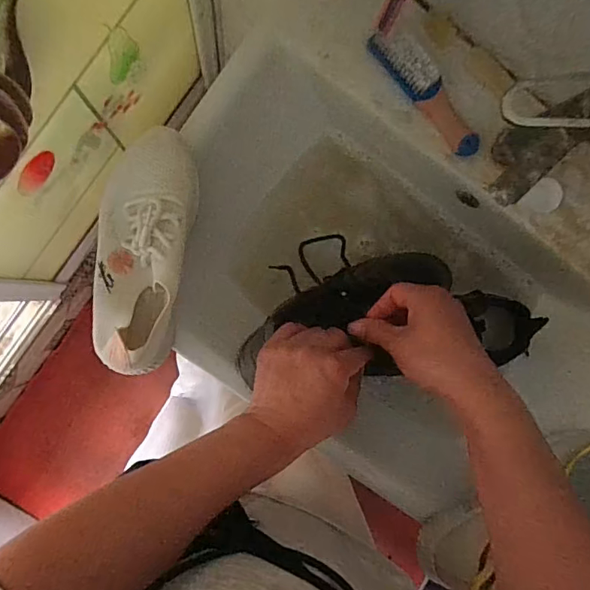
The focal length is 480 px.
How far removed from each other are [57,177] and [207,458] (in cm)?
60.4

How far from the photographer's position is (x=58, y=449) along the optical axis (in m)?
1.35

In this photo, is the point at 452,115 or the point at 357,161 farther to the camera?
the point at 357,161

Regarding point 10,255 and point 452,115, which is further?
point 10,255

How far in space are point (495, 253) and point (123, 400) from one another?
1068 mm

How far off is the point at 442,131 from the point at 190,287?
35.0 centimetres

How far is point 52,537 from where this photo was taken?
0.889ft

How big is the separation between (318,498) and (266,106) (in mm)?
482

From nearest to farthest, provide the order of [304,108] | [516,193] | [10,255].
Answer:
1. [516,193]
2. [304,108]
3. [10,255]

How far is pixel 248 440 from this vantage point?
364 millimetres

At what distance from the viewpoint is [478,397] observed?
34.1cm

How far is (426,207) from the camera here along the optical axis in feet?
2.12

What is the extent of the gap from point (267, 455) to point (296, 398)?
5.0cm

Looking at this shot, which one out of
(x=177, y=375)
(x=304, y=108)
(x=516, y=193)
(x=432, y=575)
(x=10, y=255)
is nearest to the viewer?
(x=516, y=193)

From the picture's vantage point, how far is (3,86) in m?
0.52

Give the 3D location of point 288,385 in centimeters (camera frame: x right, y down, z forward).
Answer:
(-0.5, 7.5, 38.6)

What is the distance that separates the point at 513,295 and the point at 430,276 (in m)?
0.17

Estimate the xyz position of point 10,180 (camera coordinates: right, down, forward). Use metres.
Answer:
(-0.390, -0.157, 0.651)

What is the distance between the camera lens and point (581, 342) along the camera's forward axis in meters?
0.63

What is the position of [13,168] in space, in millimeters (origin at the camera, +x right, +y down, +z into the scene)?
(-379, -169, 639)

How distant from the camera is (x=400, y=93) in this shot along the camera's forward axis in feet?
1.78

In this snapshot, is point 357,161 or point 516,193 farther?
point 357,161

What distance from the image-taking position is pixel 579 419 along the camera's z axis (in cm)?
61.8
